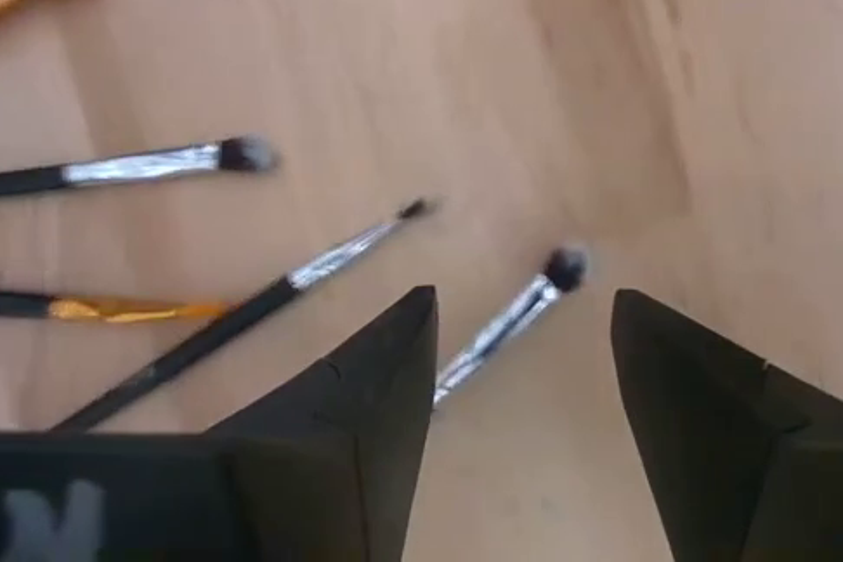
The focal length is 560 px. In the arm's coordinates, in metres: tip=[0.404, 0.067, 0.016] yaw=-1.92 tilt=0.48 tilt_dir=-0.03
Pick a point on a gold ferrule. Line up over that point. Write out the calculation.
Gold ferrule: pixel (104, 309)
Spot straight below the gripper: (542, 340)
Gap right in the image: about -0.113 m
Gap up in the image: about 0.007 m
Image right, in the arm's axes = (cos(yaw), sin(yaw)) = (cos(-1.92), sin(-1.92)) = (-0.342, -0.940)
Image up, in the arm's axes = (-sin(yaw), cos(yaw)) = (0.940, -0.342)
Move = gap right * image right + gap up * image up = -0.113 * (-0.342, -0.940) + 0.007 * (0.940, -0.342) = (0.045, 0.104) m
Target = tip + move = (0.404, 0.067) + (0.045, 0.104) = (0.449, 0.171) m
Distance to move = sqrt(0.045^2 + 0.104^2) = 0.113 m
Lined up before moving (within 0.02 m)? 0.113 >= 0.02, so no
